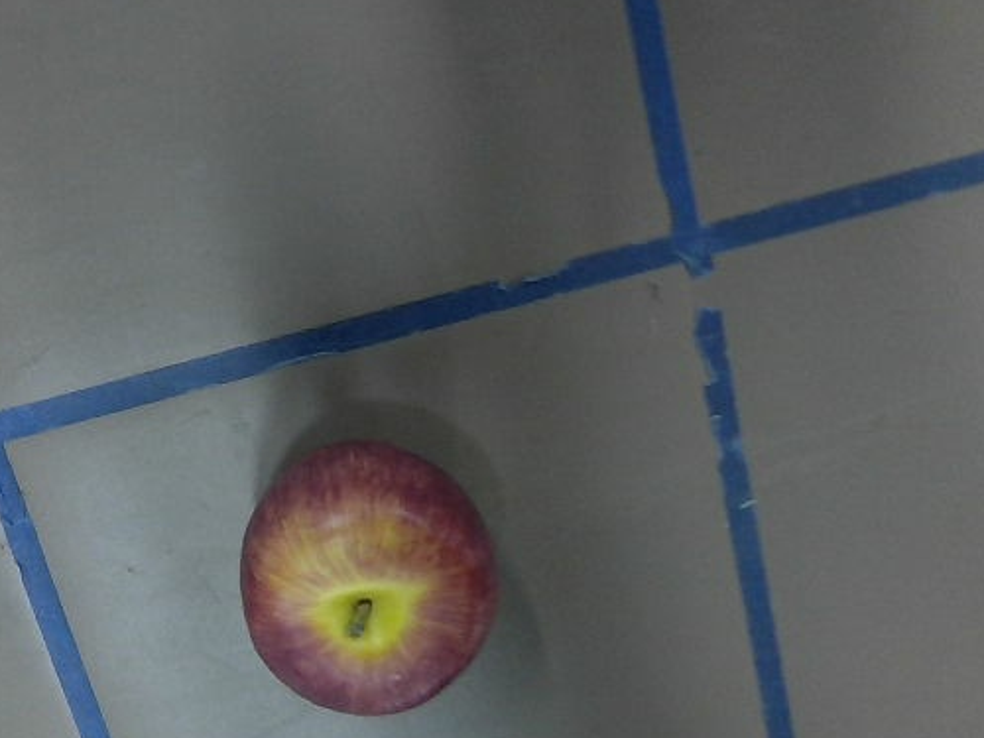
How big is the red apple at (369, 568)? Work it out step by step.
Actual size: about 7.9 cm
Opposite edges: (369, 441), (369, 713)
Size in the image = 713 - 441 = 272 px
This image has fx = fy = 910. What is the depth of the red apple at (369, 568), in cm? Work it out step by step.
Distance = focal length * actual size / size in the image = 910 * 7.9 / 272 = 26.4 cm
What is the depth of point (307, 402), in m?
0.300
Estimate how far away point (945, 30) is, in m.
0.281
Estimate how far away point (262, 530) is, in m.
0.254
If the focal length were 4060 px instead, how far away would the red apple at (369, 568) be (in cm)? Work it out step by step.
Distance = focal length * actual size / size in the image = 4060 * 7.9 / 272 = 117.9 cm
